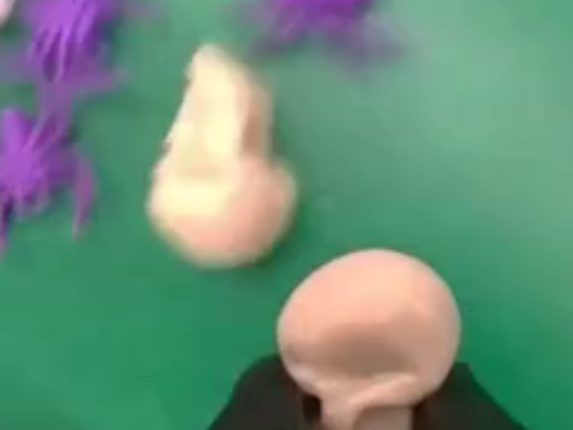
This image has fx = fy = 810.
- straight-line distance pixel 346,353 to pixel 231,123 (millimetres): 48
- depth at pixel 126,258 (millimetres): 143
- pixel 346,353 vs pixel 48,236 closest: pixel 346,353
